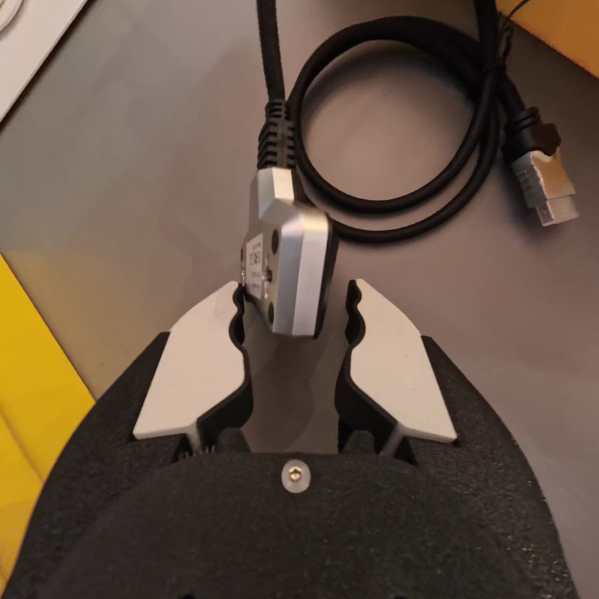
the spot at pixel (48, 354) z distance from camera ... 18.1 cm
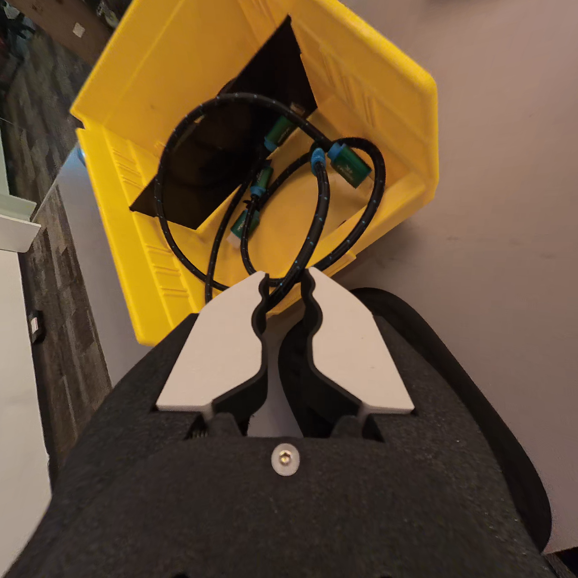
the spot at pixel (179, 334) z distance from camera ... 8.4 cm
